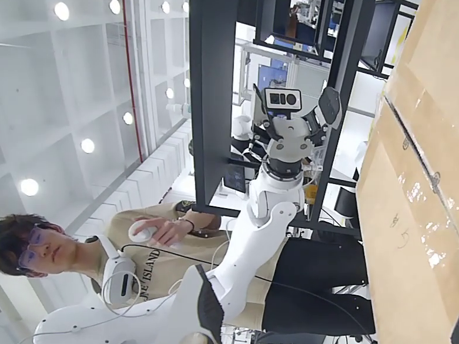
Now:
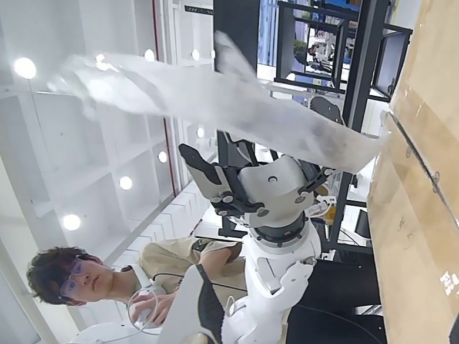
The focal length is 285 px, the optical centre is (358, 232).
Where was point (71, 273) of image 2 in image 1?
[29, 242]
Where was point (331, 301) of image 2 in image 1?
[309, 280]
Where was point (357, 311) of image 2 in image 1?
[335, 290]
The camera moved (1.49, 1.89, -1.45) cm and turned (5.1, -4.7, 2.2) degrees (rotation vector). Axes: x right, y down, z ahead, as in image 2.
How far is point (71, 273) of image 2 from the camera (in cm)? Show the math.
Match in image 1: (29, 242)
Lens distortion: too large to triangulate
Depth ≈ 85.6 cm
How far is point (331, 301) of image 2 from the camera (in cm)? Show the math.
Match in image 1: (309, 280)
Lens distortion: small
With the camera's turn undone = (309, 280) rotated by (-5.1, 4.7, -2.2) degrees = (334, 307)
Parallax in y = 307 − 301 = 6 px, too small to triangulate
Depth ≈ 97.3 cm
